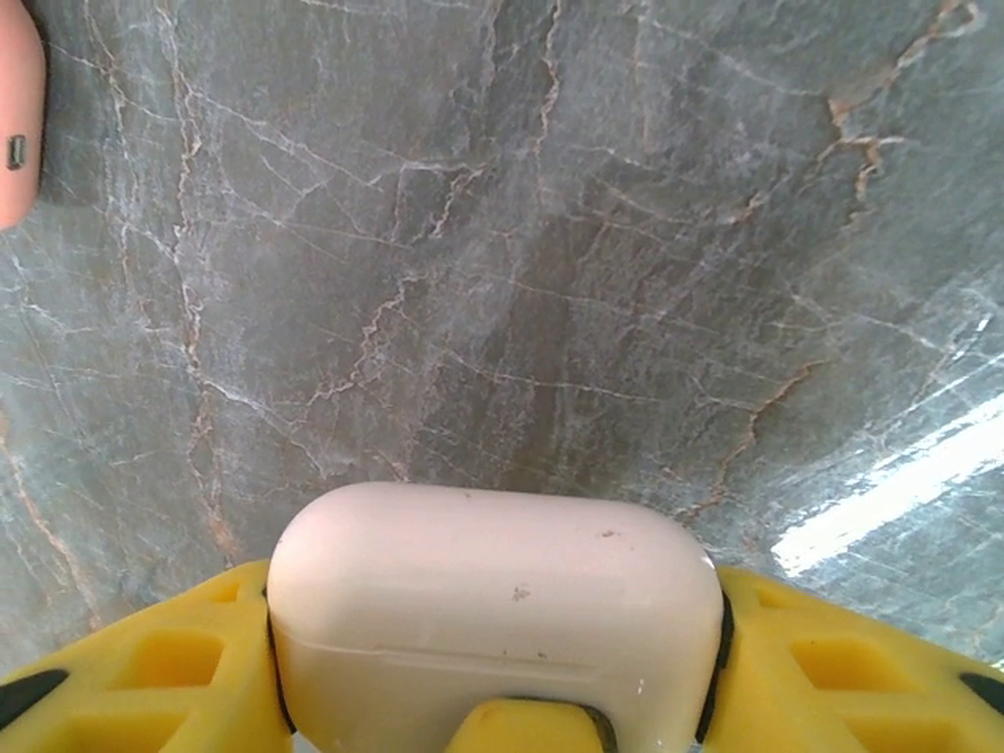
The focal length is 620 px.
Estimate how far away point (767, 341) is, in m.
0.094
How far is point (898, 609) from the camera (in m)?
0.108
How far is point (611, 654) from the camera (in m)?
0.066
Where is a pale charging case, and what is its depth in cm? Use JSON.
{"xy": [424, 603], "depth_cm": 6.7}
